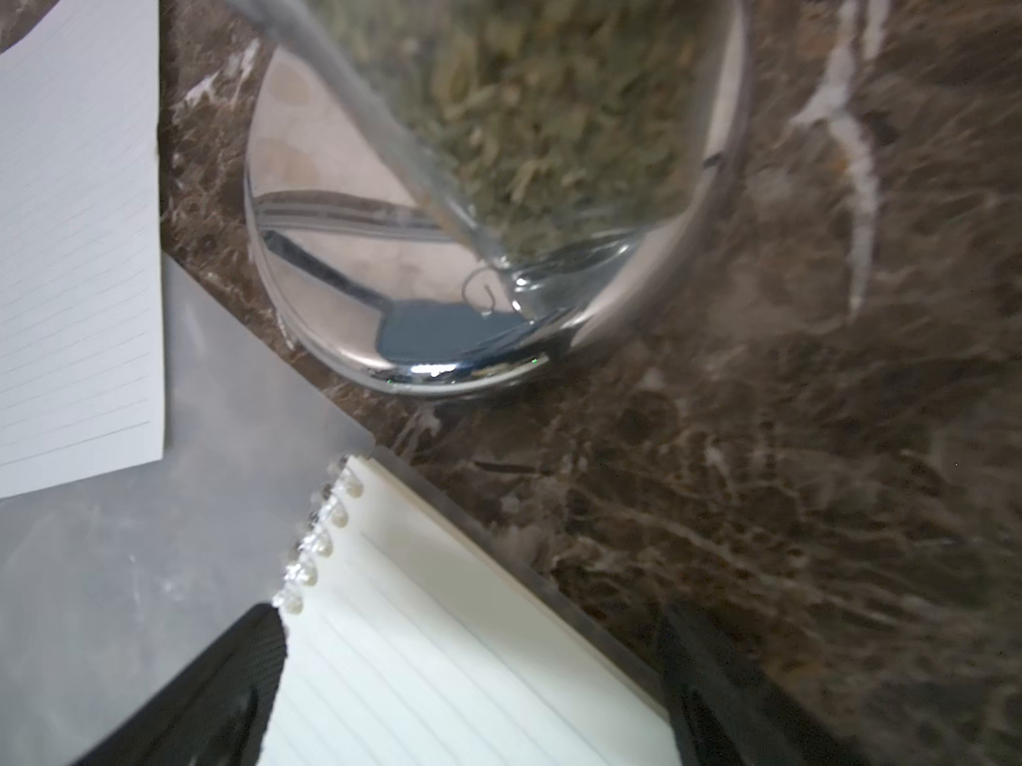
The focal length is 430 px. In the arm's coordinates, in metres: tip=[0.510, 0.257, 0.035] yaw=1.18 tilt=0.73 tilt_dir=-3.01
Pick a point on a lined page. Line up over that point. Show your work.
Lined page: pixel (56, 413)
Spot straight below the gripper: (493, 604)
Error right in the image ≈ -0.214 m
Error up in the image ≈ 0.050 m
Image right, in the arm's axes = (cos(yaw), sin(yaw)) = (cos(1.18), sin(1.18)) = (0.381, 0.925)
Image up, in the arm's axes = (-sin(yaw), cos(yaw)) = (-0.925, 0.381)
Move = error right × image right + error up × image up = -0.214 × (0.381, 0.925) + 0.050 × (-0.925, 0.381) = (-0.128, -0.179) m
New position = tip + move = (0.510, 0.257) + (-0.128, -0.179) = (0.382, 0.078) m
Distance to move = √((-0.128)² + (-0.179)²) = 0.220 m
Lined up already (within 0.02 m)? 0.220 ≥ 0.02, so no
